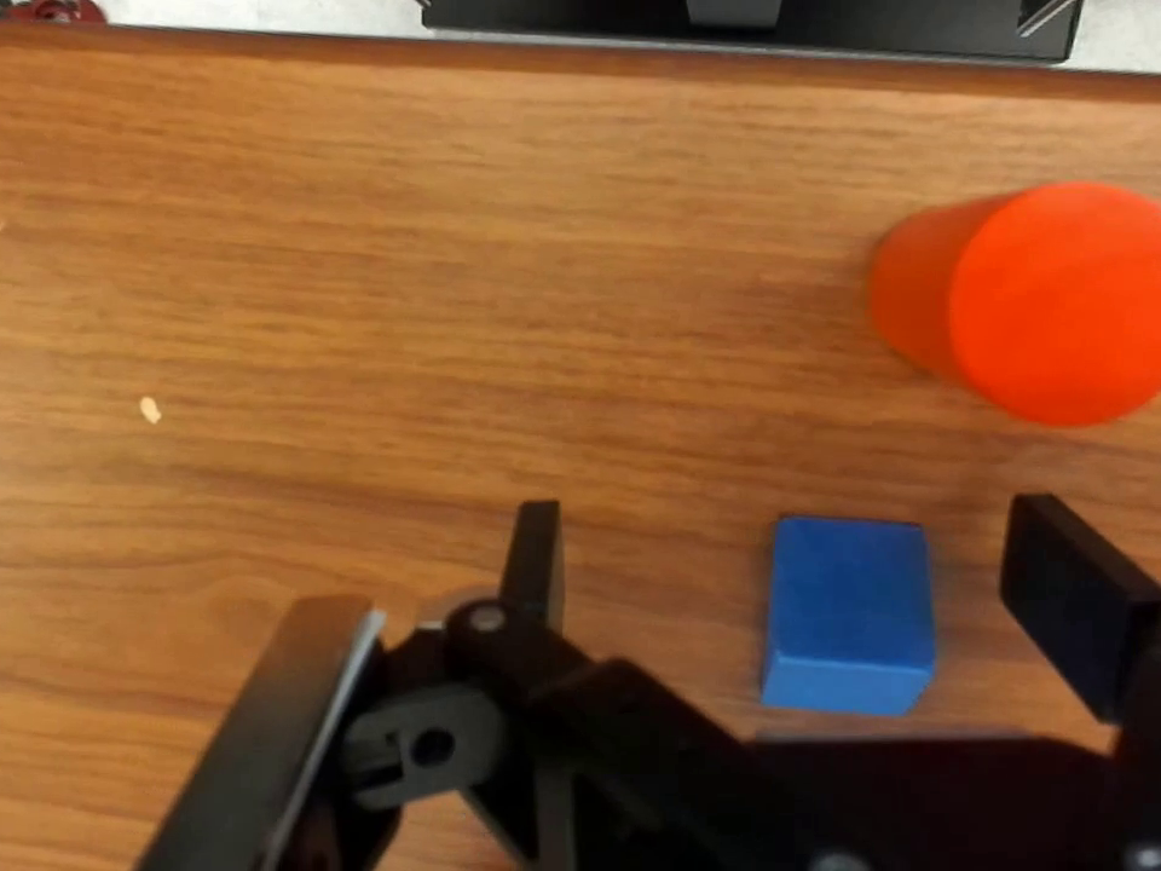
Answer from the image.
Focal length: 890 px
Input: Would a ruler show the blue block as wider than 10 millimeters?
Output: Yep.
